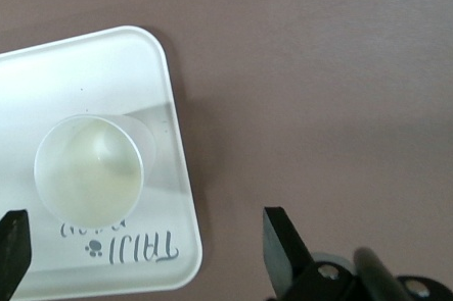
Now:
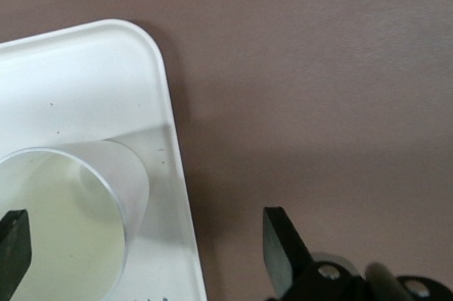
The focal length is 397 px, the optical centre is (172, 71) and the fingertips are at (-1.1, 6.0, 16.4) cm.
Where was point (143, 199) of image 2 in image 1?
[151, 159]
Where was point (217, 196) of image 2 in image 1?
[206, 155]
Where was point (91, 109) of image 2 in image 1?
[112, 92]
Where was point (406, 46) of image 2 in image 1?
[342, 44]
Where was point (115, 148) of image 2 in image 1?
[130, 121]
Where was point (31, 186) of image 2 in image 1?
[71, 147]
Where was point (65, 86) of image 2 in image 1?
[92, 75]
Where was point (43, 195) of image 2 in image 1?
[79, 154]
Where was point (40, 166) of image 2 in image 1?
[78, 132]
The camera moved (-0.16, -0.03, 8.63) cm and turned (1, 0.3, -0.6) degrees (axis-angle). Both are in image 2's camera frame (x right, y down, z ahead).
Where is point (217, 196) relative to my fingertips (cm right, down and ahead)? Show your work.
In image 1: (206, 155)
Lens distortion: small
Corrected for the turn = (206, 155) rotated by (-1, -0.3, 0.6) degrees = (203, 163)
Parallax in y = 163 − 196 = -33 px
Pixels from centre = 163 − 71 = 92 px
Depth = (focal length × move down − pixels from centre × move ahead) ÷ parallax = (397 × (-0.03) − 92 × 8.63) ÷ (-33) = (-11.91 − 793.96) ÷ (-33) = -805.87 ÷ (-33) = 24.4 cm
Right of the camera = (x − centre x) × depth ÷ focal length = (217 − 172) × 24.4 ÷ 397 = 2.8 cm
Down from the camera = (y − centre y) × depth ÷ focal length = (196 − 71) × 24.4 ÷ 397 = 7.7 cm
From the fingertips = (right, down, depth) − fingertips = (2.8, 7.7, 24.4) − (-1.1, 6.0, 16.4) = (3.9, 1.7, 8.0) cm
If I closed now, would that point be between the fingertips? no
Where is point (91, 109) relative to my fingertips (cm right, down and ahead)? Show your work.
In image 1: (112, 92)
Lens distortion: small
Corrected for the turn = (112, 92) rotated by (-1, -0.3, 0.6) degrees = (110, 98)
Parallax in x = 110 − 91 = 19 px
Pixels from centre = 110 − 172 = -62 px
Depth = (focal length × move right − pixels from centre × move ahead) ÷ parallax = (397 × (-0.16) − (-62) × 8.63) ÷ 19 = (-63.52 − (-535.06)) ÷ 19 = 471.54 ÷ 19 = 24.8 cm
Right of the camera = (x − centre x) × depth ÷ focal length = (91 − 172) × 24.8 ÷ 397 = -5.1 cm
Down from the camera = (y − centre y) × depth ÷ focal length = (109 − 71) × 24.8 ÷ 397 = 2.4 cm
From the fingertips = (right, down, depth) − fingertips = (-5.1, 2.4, 24.8) − (-1.1, 6.0, 16.4) = (-4.0, -3.6, 8.4) cm
If I closed now, would that point be between the fingertips? no
